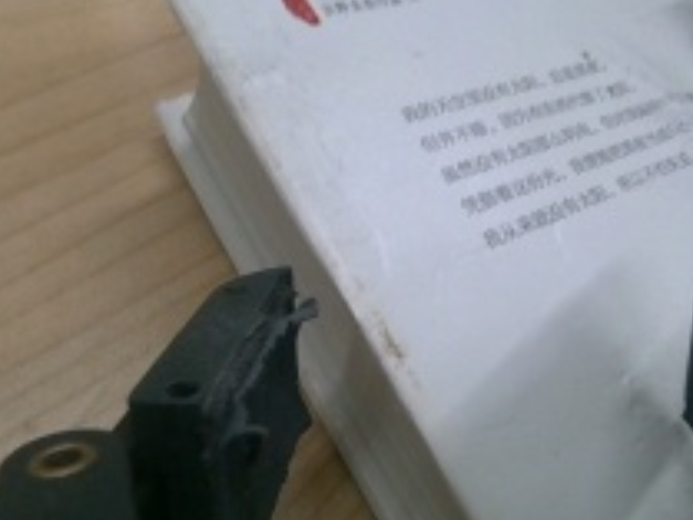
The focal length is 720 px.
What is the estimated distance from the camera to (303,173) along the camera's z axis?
104mm

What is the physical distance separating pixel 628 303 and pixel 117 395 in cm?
9.4

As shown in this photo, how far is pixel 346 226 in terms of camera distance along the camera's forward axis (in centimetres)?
10.1

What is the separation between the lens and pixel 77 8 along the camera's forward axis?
19.2 centimetres

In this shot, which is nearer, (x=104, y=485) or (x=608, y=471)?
(x=104, y=485)

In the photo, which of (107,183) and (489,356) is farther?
(107,183)

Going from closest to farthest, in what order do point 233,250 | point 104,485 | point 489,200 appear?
point 104,485, point 489,200, point 233,250

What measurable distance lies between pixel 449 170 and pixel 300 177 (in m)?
0.028

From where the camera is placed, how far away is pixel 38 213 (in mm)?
156

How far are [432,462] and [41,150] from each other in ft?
0.367

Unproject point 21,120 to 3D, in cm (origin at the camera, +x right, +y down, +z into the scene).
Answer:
(-7.1, -3.1, 16.8)

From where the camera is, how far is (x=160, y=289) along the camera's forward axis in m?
0.153

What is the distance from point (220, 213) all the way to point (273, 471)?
3.28 inches

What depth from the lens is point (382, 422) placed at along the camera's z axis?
0.111 metres

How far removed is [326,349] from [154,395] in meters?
0.044

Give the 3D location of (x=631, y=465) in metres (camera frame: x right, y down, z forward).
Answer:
(0.040, 0.029, 0.096)

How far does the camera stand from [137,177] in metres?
0.167

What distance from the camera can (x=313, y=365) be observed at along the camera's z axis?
12.1 centimetres

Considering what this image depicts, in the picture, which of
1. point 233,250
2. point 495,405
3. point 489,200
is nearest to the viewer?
point 495,405

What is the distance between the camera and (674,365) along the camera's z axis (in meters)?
0.112

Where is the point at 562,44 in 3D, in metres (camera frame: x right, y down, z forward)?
(0.049, -0.048, 0.159)

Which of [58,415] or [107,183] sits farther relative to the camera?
[107,183]
